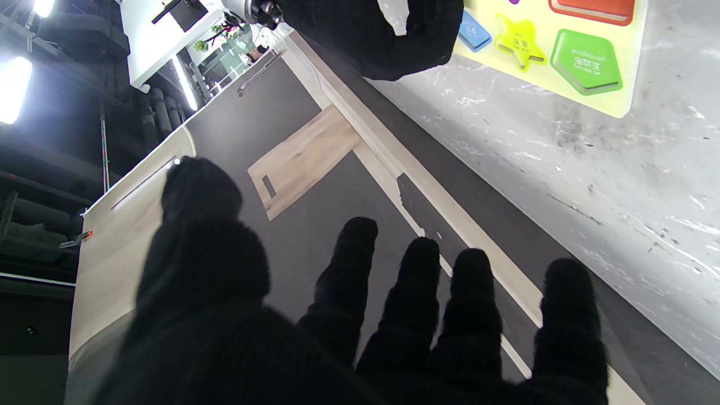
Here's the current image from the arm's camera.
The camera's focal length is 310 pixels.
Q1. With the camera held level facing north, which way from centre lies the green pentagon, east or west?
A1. East

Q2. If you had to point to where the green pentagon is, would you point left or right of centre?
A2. Right

